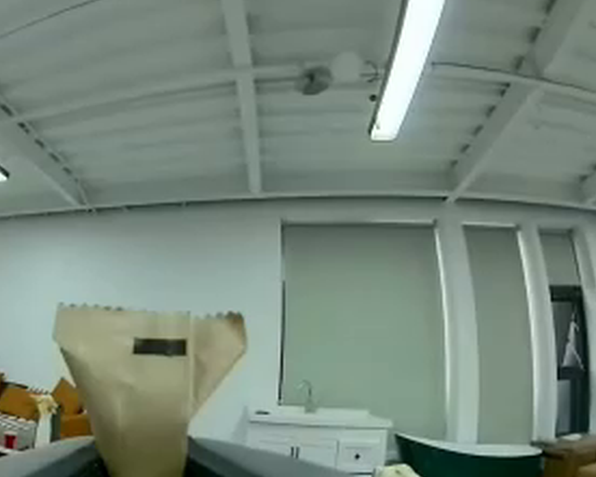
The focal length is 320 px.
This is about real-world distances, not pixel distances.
Prompt: How far is the point at [31, 355] from the point at [214, 404]? Round it. Tell me briefly.
Response: Roughly 7 ft.

Prompt: Between the point at [346, 361] and the point at [262, 70], which is nearer the lens? Answer in a sentence.
Response: The point at [262, 70] sits closer.

Prompt: What's the distance from my viewpoint to the point at [31, 355]? Round it. Tell me briefly.
Response: Around 8 ft.

Prompt: Find the real distance, not the image one, between the point at [3, 173] and the point at [292, 309]. Round it. Tell me briefly.
Response: Straight line: 9 ft.

Prompt: Tell me the distance from the viewpoint to the point at [214, 404]. Round it. Answer in a sentence.
Response: It's roughly 8 ft from the lens.

Prompt: Where along the depth axis is the point at [435, 206], counting from the camera? Round it. Answer in a sentence.
Response: The depth is 12 ft.

Prompt: Checking: how far is the point at [292, 309] from my camera right now? Round it. Answer in a sentence.
Response: It's 10 ft away.

Prompt: please estimate depth for the point at [3, 173]
Round it. Tell me briefly.
Response: 6 ft or so.

